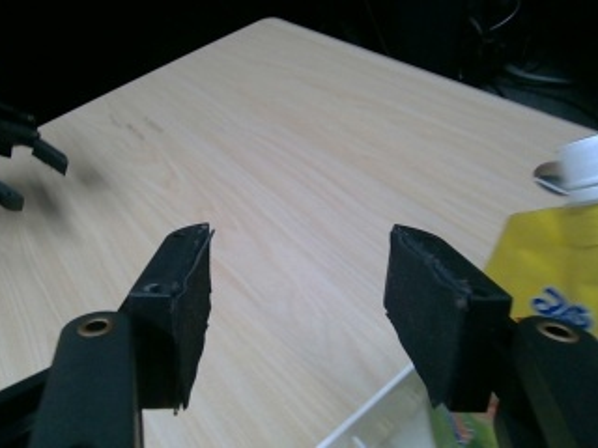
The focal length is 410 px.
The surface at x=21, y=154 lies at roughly 520 millimeters from the camera.
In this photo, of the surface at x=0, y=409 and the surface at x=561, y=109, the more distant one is the surface at x=561, y=109.
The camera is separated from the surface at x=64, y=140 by 527 millimeters.
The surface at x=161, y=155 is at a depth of 482 millimeters.
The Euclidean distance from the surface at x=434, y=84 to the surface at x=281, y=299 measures 350 millimeters.
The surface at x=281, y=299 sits 337 millimeters from the camera.
